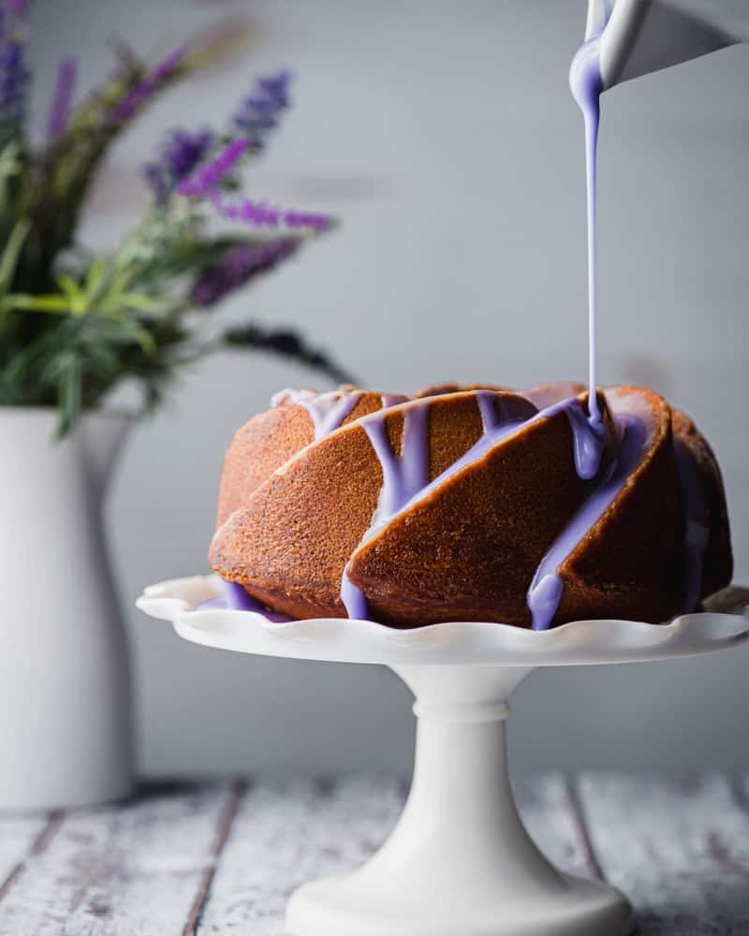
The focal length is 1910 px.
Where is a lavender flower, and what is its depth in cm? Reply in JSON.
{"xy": [270, 215], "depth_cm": 105.2}
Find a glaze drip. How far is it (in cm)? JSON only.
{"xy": [592, 119], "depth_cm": 89.8}
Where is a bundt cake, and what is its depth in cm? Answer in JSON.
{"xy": [472, 507], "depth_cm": 86.6}
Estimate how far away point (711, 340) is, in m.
1.34
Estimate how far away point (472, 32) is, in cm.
136.2
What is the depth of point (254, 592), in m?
0.92
